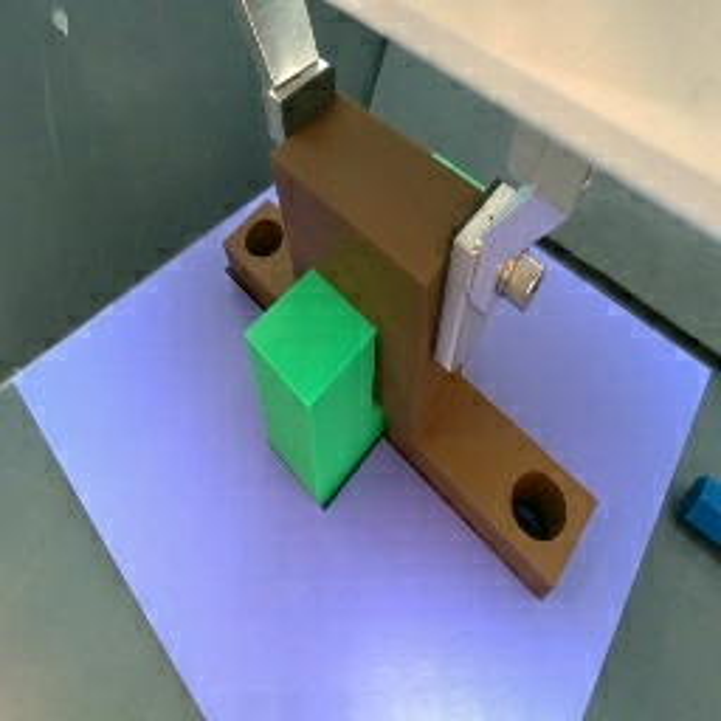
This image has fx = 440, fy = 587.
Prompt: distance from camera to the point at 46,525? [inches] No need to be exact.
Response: 8 in or so.

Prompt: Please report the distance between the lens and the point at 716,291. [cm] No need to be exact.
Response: Roughly 28 cm from the viewpoint.

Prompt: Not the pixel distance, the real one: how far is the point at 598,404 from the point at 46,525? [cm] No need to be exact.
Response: Roughly 26 cm.

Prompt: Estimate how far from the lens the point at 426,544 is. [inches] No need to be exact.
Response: Its depth is about 6 in.

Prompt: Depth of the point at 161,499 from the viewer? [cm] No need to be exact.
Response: Looks like 17 cm.

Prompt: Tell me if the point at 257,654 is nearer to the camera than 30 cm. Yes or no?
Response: yes

